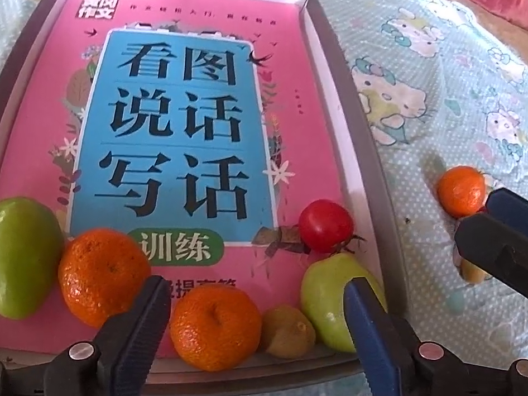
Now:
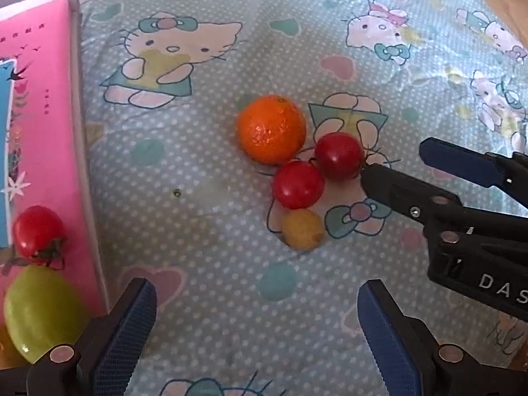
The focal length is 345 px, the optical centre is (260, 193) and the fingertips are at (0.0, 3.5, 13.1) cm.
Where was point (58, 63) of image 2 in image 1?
[303, 69]
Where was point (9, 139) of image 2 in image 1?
[265, 123]
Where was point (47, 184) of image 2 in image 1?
[317, 181]
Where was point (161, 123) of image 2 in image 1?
[391, 160]
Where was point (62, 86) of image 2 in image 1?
[312, 93]
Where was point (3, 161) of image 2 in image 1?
[263, 142]
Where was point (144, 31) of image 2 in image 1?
[361, 70]
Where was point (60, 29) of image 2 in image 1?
[296, 35]
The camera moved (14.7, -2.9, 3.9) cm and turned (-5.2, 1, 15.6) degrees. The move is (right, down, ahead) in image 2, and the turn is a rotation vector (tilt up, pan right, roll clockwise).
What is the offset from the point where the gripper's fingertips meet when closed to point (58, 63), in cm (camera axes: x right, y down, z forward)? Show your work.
In image 1: (303, 69)
Lens distortion: too large to triangulate
Estimated depth ~ 21.2 cm
Right of the camera ~ -15.0 cm
Down from the camera ~ -9.7 cm
From the fingertips = (right, down, depth) - fingertips = (-15.0, -9.7, 21.2) - (0.0, 3.5, 13.1) = (-15.0, -13.2, 8.1) cm
Between the fingers? no
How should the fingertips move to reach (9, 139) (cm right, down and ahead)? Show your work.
In image 1: (265, 123)
Lens distortion: too large to triangulate
Estimated depth ~ 17.8 cm
Right of the camera ~ -16.3 cm
Down from the camera ~ -3.5 cm
From the fingertips = (right, down, depth) - fingertips = (-16.3, -3.5, 17.8) - (0.0, 3.5, 13.1) = (-16.3, -7.0, 4.7) cm
Between the fingers? no
